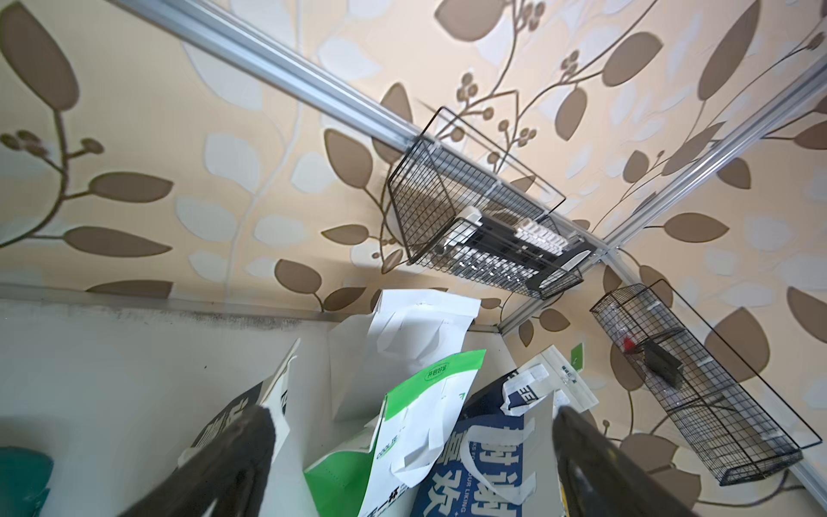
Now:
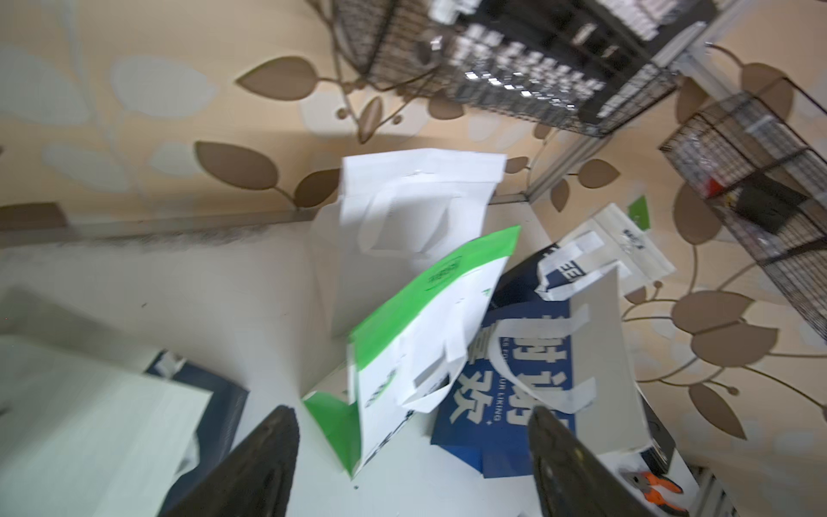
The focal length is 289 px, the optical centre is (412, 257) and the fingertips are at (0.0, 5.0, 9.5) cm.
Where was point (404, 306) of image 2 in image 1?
[412, 387]
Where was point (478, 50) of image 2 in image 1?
[465, 254]
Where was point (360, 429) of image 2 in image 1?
[367, 480]
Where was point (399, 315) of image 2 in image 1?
[409, 392]
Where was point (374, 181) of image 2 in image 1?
[396, 305]
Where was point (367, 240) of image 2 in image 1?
[382, 344]
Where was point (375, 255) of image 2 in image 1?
[385, 355]
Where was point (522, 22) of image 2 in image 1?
[489, 244]
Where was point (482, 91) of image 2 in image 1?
[466, 270]
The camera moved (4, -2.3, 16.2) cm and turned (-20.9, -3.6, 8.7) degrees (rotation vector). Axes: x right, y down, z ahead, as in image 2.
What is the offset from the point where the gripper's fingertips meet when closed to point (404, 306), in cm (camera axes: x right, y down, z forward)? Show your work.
Match in image 1: (412, 387)
Lens distortion: small
Corrected for the turn = (412, 387) rotated by (20.9, 3.6, -8.7) degrees = (440, 272)
Disparity in x = 440 − 404 = 36 px
Pixels from centre = 440 − 412 = 28 px
Depth = (focal length × move right − pixels from centre × move ahead) / disparity = (289 × 4 − 28 × 16.2) / 36 = (1156 − 453.6) / 36 = 702.4 / 36 = 19.5 cm
Right of the camera ≈ -0.5 cm
Down from the camera ≈ 3.1 cm
From the fingertips = (right, down, depth) − fingertips = (-0.5, 3.1, 19.5) − (0.0, 5.0, 9.5) = (-0.5, -1.9, 10.0) cm
Between the fingers? no
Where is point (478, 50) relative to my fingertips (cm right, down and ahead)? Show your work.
Match in image 1: (465, 254)
Lens distortion: small, but non-square pixels can throw off triangulation
Estimated depth ≈ 19.9 cm
Right of the camera ≈ 4.6 cm
Down from the camera ≈ -13.4 cm
From the fingertips = (right, down, depth) − fingertips = (4.6, -13.4, 19.9) − (0.0, 5.0, 9.5) = (4.6, -18.4, 10.4) cm
Between the fingers? no
